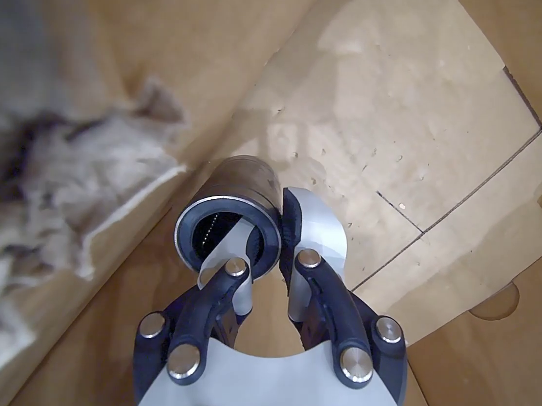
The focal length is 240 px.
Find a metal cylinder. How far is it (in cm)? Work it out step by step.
Position in the image: (243, 186)
Opposite edges: (185, 208), (279, 221)
Apparent size = √((279 - 185)² + (221 - 208)²) = 95 px
True size ≈ 4.2 cm
Depth = focal length × true size / apparent size = 240 × 4.2 / 95 = 10.6 cm
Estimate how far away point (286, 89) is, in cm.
13.8
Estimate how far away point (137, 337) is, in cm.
6.9
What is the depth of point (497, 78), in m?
0.132
